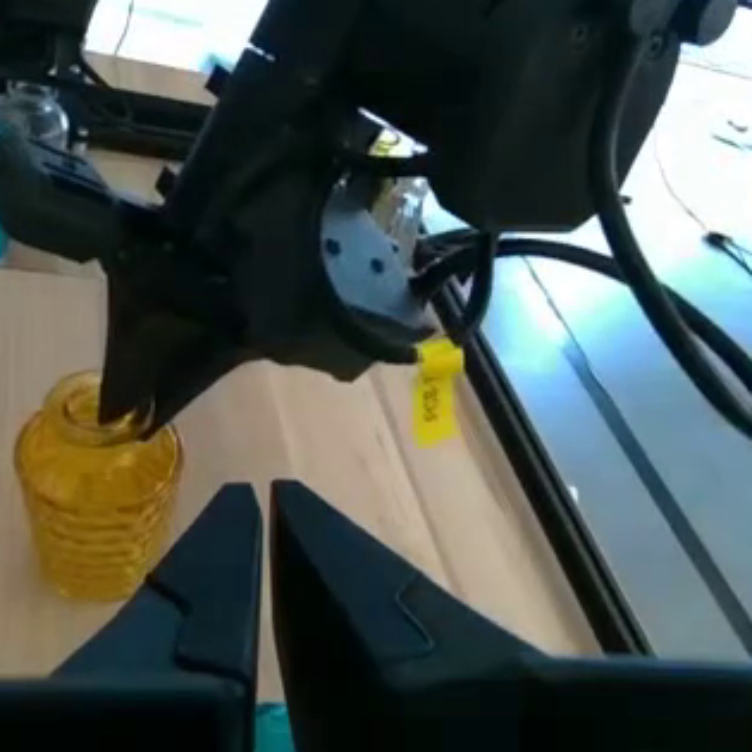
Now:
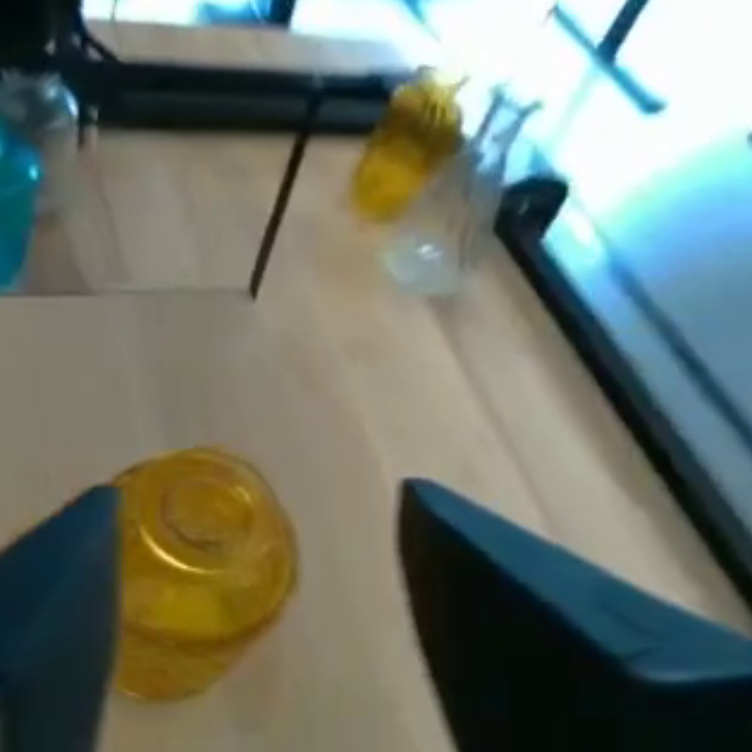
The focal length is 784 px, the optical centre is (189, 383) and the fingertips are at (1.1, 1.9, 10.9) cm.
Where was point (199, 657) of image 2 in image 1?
[104, 545]
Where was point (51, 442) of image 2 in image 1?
[15, 384]
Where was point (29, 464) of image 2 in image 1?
out of view
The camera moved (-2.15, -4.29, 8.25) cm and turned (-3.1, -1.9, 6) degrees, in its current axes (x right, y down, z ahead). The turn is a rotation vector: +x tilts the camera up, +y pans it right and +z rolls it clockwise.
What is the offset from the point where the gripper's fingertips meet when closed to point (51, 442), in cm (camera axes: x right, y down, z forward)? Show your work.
Same point in image 1: (15, 384)
Lens distortion: small
Without the rotation = (15, 384) rotated by (3.1, 1.9, -6) degrees = (41, 358)
Disparity in y = 358 - 442 = -84 px
Pixels from centre = 358 - 383 = -25 px
Depth = (focal length * move down - pixels from centre * move ahead) / disparity = (784 * (-4.29) - (-25) * 8.25) / (-84) = (-3363.36 - (-206.25)) / (-84) = -3157.11 / (-84) = 37.6 cm
Right of the camera = (x - centre x) * depth / focal length = (51 - 189) * 37.6 / 784 = -6.6 cm
Down from the camera = (y - centre y) * depth / focal length = (442 - 383) * 37.6 / 784 = 2.8 cm
Offset = (right, down, depth) - fingertips = (-6.6, 2.8, 37.6) - (1.1, 1.9, 10.9) = (-7.7, 0.9, 26.7) cm
Is that point where the fingertips would close? no
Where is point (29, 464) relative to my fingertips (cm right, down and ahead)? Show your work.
Same point in image 1: out of view, so can't triangulate
Estimated depth ~ 35.7 cm
Right of the camera = (x - centre x) * depth / focal length = (29 - 189) * 35.7 / 784 = -7.3 cm
Down from the camera = (y - centre y) * depth / focal length = (464 - 383) * 35.7 / 784 = 3.7 cm
Offset = (right, down, depth) - fingertips = (-7.3, 3.7, 35.7) - (1.1, 1.9, 10.9) = (-8.4, 1.8, 24.8) cm
Is that point where the fingertips would close? no
